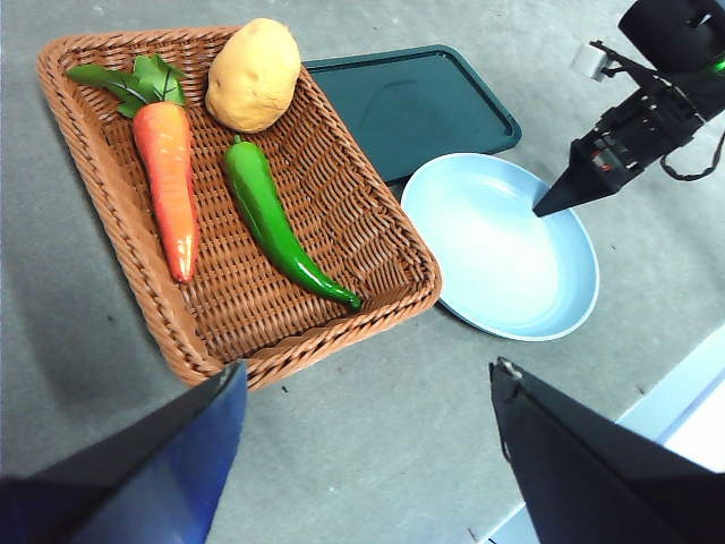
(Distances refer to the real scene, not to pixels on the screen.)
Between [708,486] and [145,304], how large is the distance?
28.5cm

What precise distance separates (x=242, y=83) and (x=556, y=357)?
1.126 feet

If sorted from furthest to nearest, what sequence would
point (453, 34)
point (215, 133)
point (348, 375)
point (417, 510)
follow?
point (453, 34) > point (215, 133) > point (348, 375) > point (417, 510)

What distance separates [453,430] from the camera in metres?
0.38

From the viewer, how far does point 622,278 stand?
1.744 ft

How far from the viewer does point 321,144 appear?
421mm

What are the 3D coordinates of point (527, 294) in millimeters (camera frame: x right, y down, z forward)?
(143, 20, 472)

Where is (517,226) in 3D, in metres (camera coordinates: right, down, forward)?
(0.146, -0.047, 0.514)

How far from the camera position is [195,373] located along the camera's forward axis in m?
0.28

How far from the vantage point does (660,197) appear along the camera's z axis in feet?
2.07

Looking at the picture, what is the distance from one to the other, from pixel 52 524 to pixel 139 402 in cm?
28.5

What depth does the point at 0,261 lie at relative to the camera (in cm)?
33.8

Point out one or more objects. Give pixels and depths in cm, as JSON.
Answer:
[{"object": "carrot", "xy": [168, 171], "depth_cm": 36.3}, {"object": "glossy dark green pepper", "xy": [272, 222], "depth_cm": 37.4}, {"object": "dark green tray", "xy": [408, 103], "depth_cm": 56.0}, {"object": "potato", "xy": [253, 74], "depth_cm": 39.1}, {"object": "plate", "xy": [497, 248], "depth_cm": 49.0}, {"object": "wicker basket", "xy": [329, 336], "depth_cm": 31.7}]

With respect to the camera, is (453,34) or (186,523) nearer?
(186,523)

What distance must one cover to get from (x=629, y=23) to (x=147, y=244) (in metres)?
0.39

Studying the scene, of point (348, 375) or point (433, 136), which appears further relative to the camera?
point (433, 136)

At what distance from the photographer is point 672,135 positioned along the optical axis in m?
0.40

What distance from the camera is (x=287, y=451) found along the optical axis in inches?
13.21
